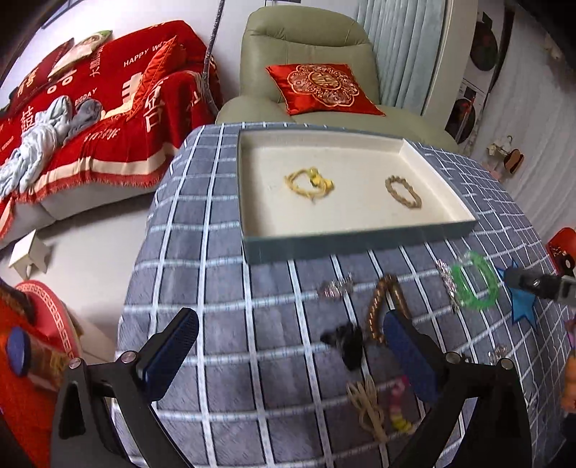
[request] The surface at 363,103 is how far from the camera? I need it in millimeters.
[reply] 756mm
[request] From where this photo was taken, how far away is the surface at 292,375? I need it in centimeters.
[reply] 13.4cm
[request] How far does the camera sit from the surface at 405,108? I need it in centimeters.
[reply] 95.4cm
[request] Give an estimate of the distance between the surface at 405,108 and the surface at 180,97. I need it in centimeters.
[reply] 112.6cm
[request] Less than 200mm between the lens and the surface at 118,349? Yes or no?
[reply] yes
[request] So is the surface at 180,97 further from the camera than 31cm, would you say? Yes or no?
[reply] yes
